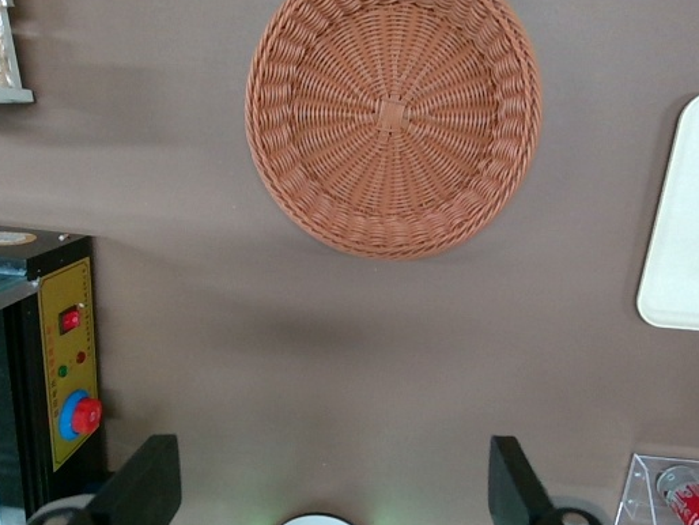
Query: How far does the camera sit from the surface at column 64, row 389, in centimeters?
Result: 60.4
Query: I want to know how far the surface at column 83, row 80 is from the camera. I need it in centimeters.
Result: 59.7
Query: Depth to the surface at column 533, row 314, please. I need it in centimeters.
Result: 61.7
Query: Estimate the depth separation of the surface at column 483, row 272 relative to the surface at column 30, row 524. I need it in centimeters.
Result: 50.3
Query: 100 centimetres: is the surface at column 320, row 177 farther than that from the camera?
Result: no
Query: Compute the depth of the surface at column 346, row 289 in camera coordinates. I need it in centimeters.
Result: 63.0
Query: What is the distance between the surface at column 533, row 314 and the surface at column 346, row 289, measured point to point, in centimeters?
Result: 22.6
